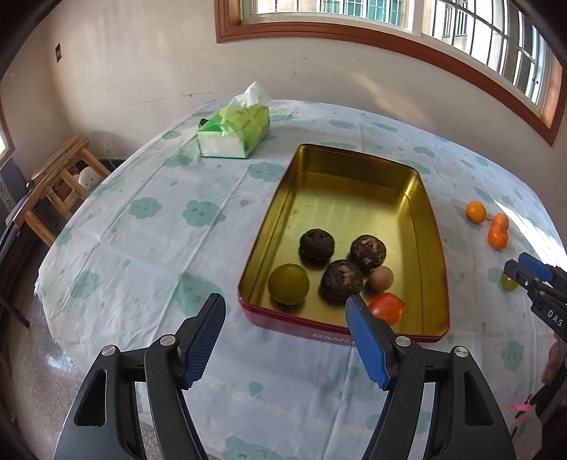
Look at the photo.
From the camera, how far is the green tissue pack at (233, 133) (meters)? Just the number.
0.311
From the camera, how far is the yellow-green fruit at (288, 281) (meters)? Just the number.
0.179
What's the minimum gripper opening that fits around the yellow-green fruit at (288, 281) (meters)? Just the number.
0.035
